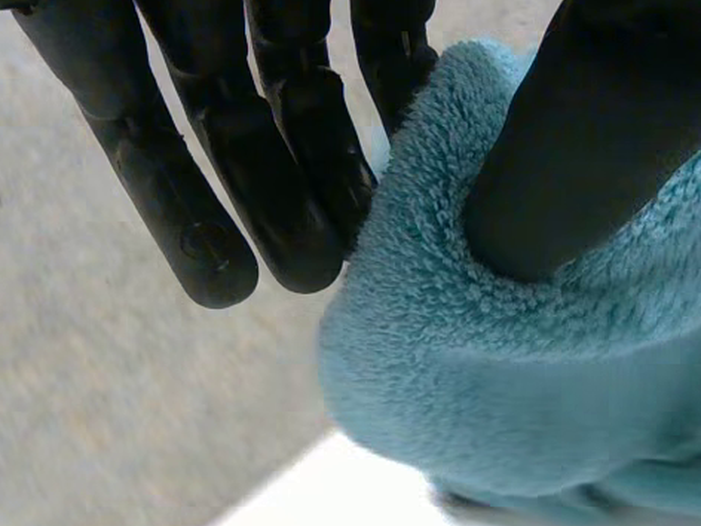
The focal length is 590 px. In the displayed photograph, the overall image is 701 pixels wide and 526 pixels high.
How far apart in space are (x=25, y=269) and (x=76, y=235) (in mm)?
54

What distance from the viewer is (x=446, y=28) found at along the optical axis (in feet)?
2.298

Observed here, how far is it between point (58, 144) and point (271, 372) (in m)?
0.302

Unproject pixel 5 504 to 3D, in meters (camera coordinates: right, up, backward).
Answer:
(-0.321, -0.225, -0.538)

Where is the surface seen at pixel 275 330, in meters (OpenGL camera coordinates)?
(-0.079, -0.072, -0.620)

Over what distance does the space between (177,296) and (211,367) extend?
0.080 meters

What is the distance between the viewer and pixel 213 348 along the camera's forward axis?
600 mm

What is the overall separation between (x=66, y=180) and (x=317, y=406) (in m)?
0.337

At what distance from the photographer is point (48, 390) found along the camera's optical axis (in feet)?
1.818

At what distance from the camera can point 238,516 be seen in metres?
0.574

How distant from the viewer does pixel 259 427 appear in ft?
1.996

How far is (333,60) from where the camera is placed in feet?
2.154

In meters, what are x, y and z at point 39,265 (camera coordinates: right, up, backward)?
(-0.293, -0.003, -0.559)

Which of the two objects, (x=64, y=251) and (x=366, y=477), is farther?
(x=64, y=251)

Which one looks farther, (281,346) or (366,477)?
(281,346)

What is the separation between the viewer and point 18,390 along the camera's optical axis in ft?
1.794

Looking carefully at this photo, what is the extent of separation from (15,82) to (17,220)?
129 millimetres

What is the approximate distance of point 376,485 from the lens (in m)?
0.467

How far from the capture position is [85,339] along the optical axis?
1.856ft

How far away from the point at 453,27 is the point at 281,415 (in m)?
0.492

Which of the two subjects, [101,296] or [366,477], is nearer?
[366,477]
